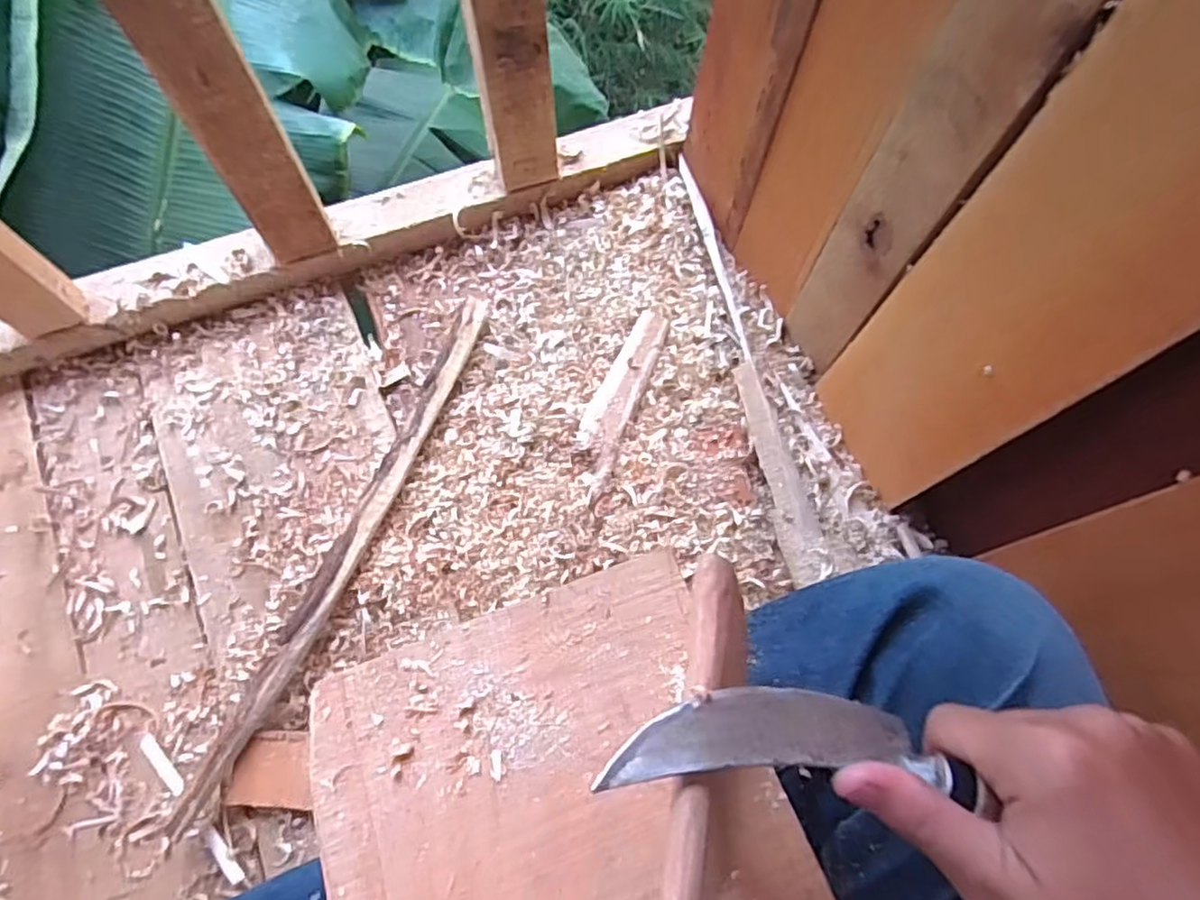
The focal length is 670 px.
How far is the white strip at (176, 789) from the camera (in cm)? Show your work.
Endpoints: (143, 735), (242, 885)
Real size ≈ 12.3 cm
Size in pixels = √((242 − 143)² + (885 − 735)²) = 180 px
Depth = focal length × real size / size in pixels = 670 × 12.3 / 180 = 45.8 cm
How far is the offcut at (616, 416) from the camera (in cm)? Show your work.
Endpoints: (663, 316), (587, 504)
Real size ≈ 16.8 cm
Size in pixels = √((663 − 587)² + (504 − 316)²) = 203 px
Depth = focal length × real size / size in pixels = 670 × 16.8 / 203 = 55.4 cm
